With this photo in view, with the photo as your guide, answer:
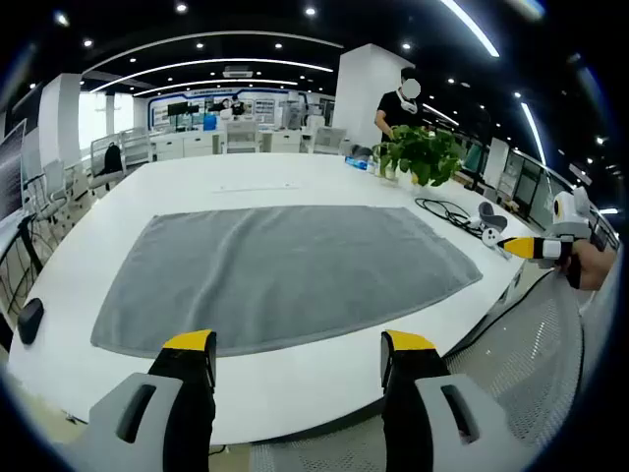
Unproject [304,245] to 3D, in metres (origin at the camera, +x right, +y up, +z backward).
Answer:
(-0.007, -0.011, -0.372)

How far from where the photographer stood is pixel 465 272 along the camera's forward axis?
0.35 metres

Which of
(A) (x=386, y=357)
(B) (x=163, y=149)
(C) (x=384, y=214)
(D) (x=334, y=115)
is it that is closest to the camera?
(A) (x=386, y=357)

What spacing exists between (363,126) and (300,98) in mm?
3436

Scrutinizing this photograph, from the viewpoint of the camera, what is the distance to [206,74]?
397.6 cm

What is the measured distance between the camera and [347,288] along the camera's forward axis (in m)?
0.29

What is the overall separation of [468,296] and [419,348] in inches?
13.06

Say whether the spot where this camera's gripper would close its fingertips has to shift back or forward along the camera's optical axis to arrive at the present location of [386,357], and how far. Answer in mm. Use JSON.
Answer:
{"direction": "back", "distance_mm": 39}

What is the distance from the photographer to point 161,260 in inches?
11.16

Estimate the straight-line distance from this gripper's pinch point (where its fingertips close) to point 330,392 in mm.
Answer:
110

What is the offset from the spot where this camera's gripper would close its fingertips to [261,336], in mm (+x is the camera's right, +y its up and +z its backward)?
(-49, -58, -86)

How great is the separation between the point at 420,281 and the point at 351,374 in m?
0.21

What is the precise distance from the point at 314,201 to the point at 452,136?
66.5cm

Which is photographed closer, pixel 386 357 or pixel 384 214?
pixel 386 357

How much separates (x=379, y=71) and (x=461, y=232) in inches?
130.06

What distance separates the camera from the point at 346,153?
9.311ft

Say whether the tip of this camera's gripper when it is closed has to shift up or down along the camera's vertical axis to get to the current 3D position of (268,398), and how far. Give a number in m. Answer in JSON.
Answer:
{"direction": "down", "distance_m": 0.099}

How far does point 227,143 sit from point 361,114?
2.17 metres

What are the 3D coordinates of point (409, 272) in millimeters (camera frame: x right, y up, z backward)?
(182, -60, -339)

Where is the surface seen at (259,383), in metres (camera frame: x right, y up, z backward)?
(-0.047, -0.141, -0.163)

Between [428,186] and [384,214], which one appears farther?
[428,186]

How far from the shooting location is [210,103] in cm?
441.8

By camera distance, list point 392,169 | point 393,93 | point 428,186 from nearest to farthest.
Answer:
point 392,169 < point 428,186 < point 393,93

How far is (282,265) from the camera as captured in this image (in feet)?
1.05

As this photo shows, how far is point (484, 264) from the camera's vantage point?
0.39 m

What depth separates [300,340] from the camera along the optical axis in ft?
0.70

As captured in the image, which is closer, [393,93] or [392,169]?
[392,169]
